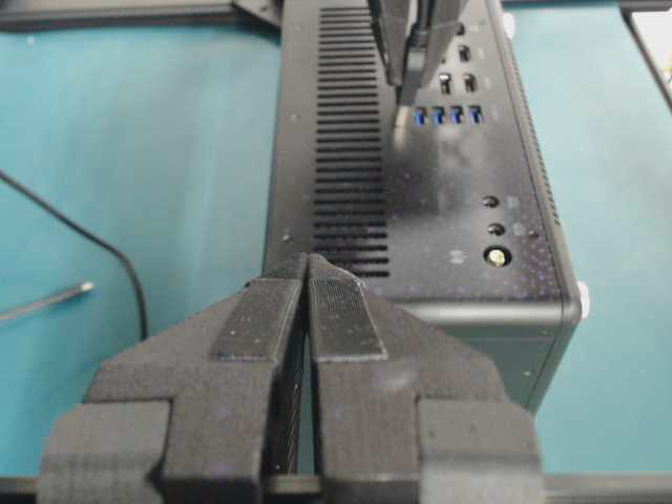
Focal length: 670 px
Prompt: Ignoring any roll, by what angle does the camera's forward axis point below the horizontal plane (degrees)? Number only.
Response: 52

